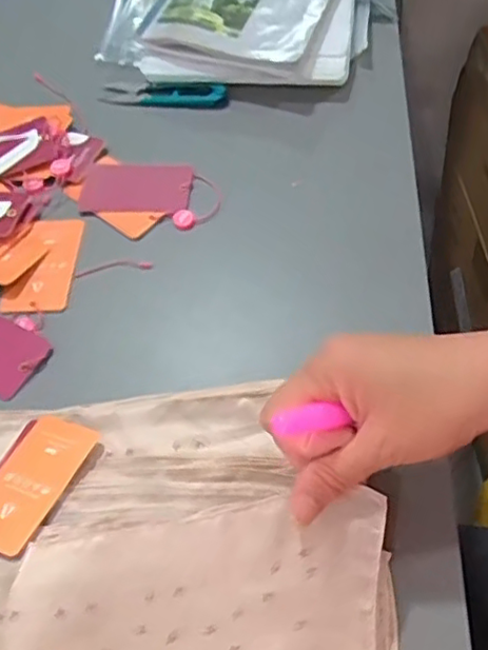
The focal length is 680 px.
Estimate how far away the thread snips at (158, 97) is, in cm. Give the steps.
Endpoints: (102, 96), (228, 96)
True size ≈ 10.3 cm
Size in the image = 228 - 102 = 126 px
Distance from the camera = focal length × true size / size in the image = 680 × 10.3 / 126 = 55.6 cm
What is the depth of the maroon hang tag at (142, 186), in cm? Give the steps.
Endpoints: (81, 189), (191, 190)
True size ≈ 8.1 cm
Size in the image = √((191 - 81)² + (190 - 189)²) = 110 px
Distance from the camera = focal length × true size / size in the image = 680 × 8.1 / 110 = 50.1 cm
